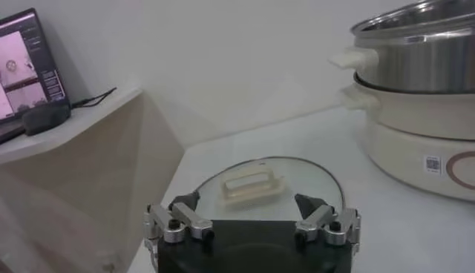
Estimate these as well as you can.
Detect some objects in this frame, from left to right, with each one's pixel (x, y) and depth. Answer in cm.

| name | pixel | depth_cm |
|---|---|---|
| black laptop | [30, 78] | 64.9 |
| black cable | [82, 104] | 66.4 |
| glass pot lid | [265, 188] | 38.8 |
| white electric cooker | [414, 84] | 27.2 |
| stainless steel steamer pot | [425, 47] | 24.7 |

